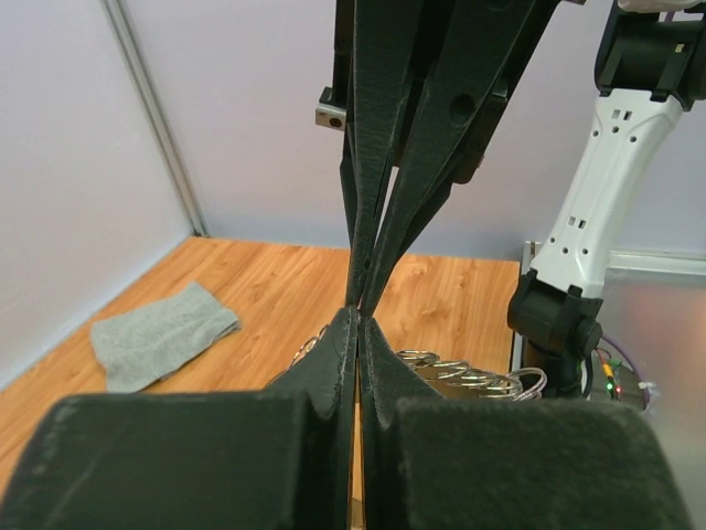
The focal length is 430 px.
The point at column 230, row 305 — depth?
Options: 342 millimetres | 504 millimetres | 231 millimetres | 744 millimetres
744 millimetres
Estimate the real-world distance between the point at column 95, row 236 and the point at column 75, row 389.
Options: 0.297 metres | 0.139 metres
0.297 metres
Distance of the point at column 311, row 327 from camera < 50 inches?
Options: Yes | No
Yes
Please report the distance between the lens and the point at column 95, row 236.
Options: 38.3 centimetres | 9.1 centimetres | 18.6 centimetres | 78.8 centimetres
78.8 centimetres
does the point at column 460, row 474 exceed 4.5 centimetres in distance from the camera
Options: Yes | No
No
